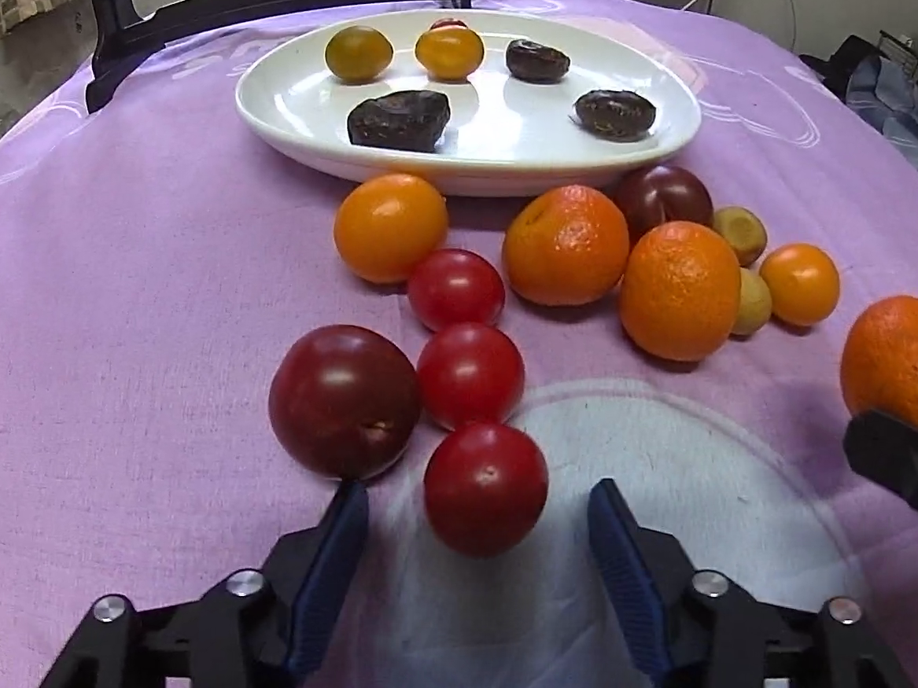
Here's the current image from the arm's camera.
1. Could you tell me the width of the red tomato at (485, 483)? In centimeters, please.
2.8 cm wide.
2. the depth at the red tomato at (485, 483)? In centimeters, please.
I'd estimate 10.3 cm.
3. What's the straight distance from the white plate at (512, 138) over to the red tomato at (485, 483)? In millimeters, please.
I'd say 187 mm.
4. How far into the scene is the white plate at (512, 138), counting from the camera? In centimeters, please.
22.4 cm.
